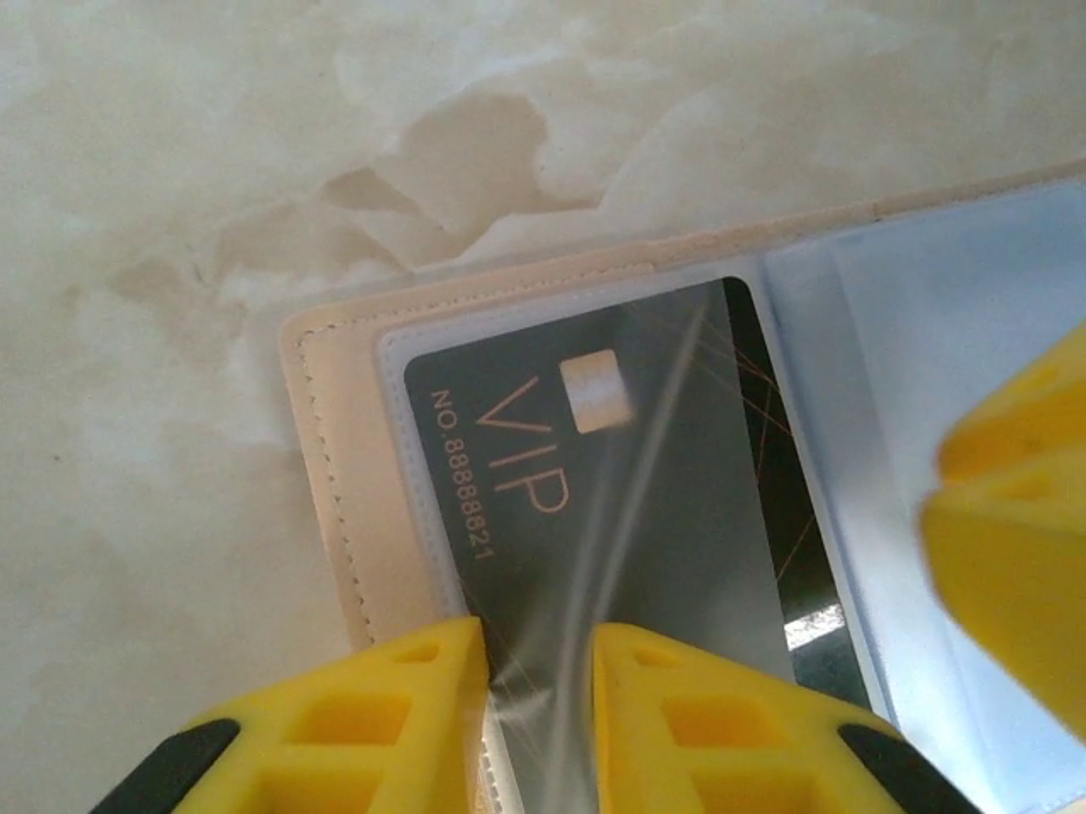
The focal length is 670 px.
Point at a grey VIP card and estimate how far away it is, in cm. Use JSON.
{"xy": [586, 441], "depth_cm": 10.2}
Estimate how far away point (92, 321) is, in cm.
10.2
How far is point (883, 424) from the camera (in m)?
0.11
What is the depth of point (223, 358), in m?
0.10
